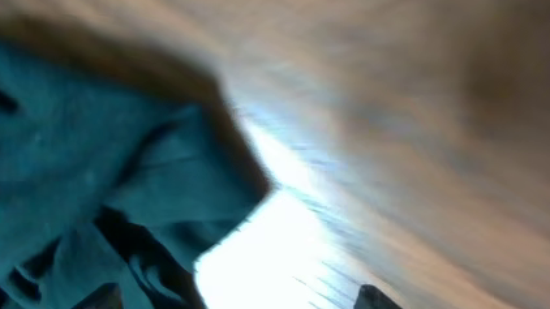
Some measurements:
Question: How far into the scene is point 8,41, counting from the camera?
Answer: 18.5 cm

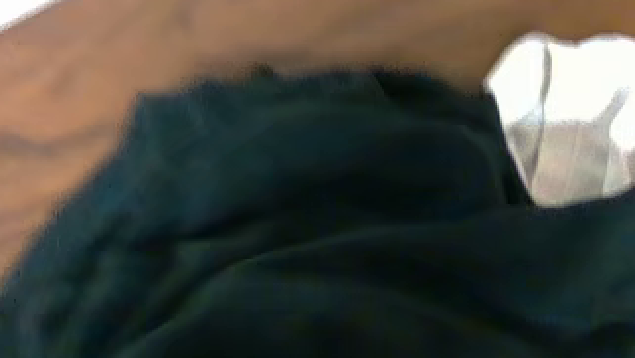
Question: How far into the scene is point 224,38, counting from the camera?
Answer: 35.3 cm

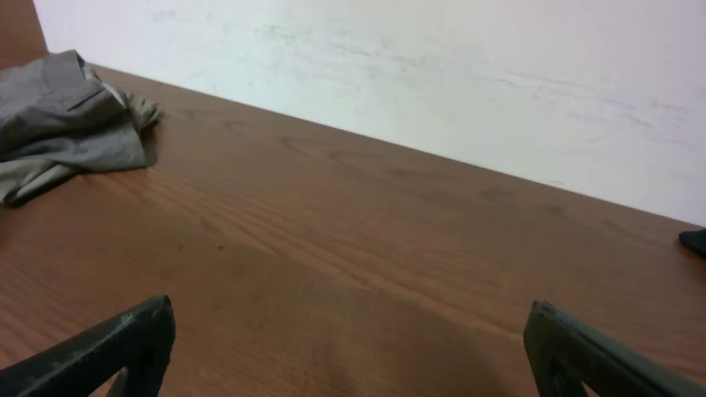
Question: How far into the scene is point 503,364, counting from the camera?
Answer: 28.5 cm

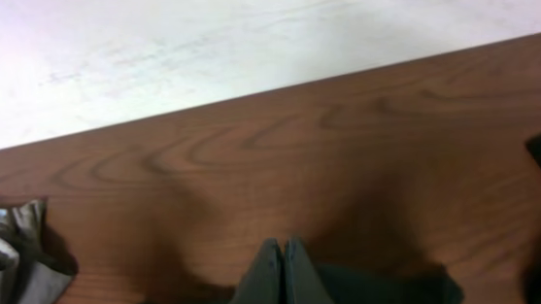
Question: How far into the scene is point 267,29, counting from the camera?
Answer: 46.3 cm

